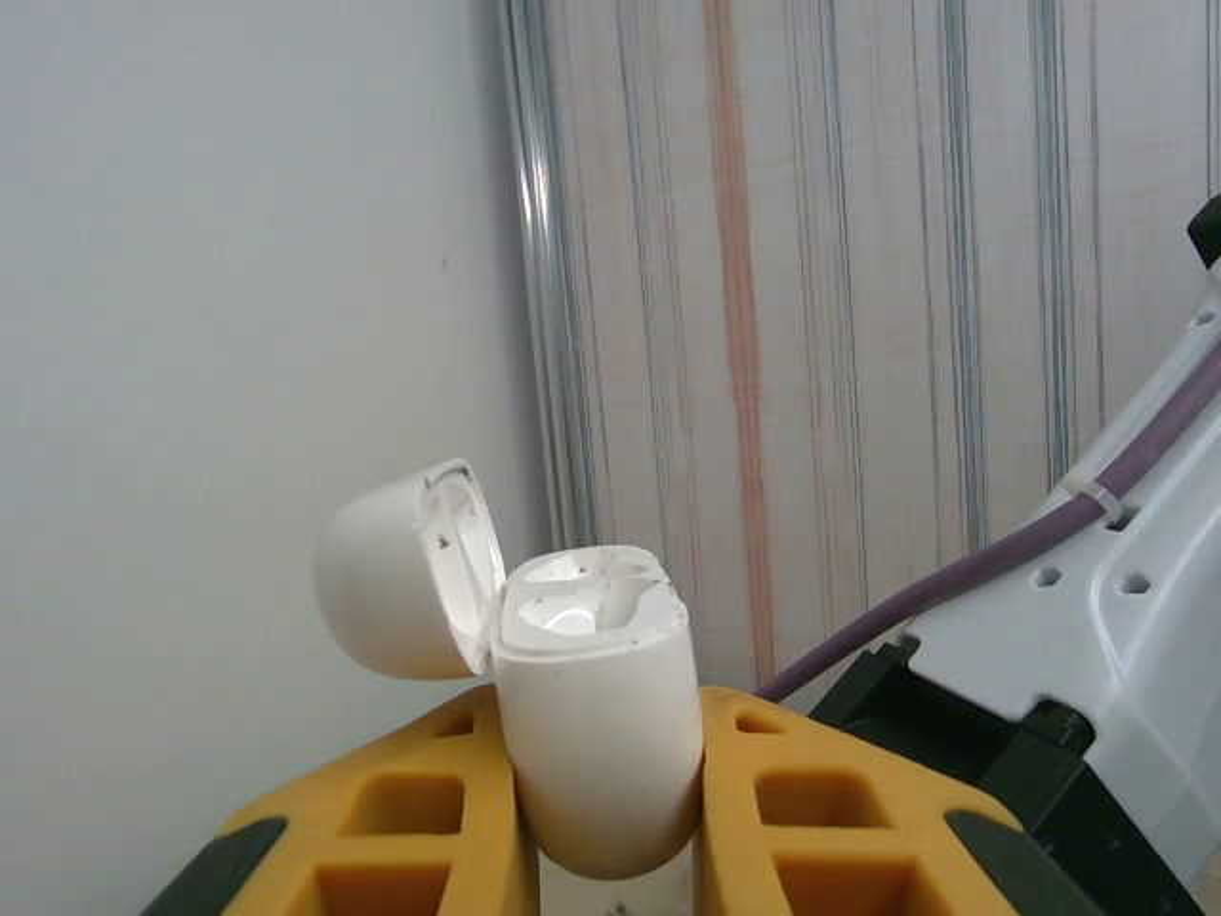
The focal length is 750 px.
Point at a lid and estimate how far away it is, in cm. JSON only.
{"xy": [390, 573], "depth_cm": 7.7}
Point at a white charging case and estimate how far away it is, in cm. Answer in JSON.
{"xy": [596, 733], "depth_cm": 7.0}
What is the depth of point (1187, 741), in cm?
16.0
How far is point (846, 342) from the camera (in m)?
0.760
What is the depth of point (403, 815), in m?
0.073
